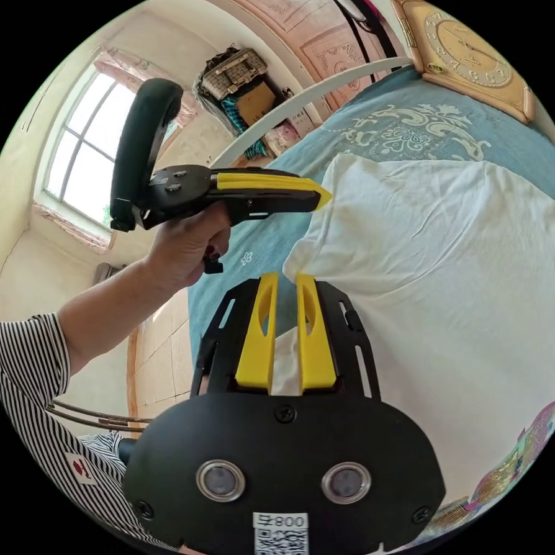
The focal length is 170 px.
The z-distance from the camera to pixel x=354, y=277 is 0.159m.
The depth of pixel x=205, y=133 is 1.558m.
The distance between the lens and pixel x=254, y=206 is 0.120m.
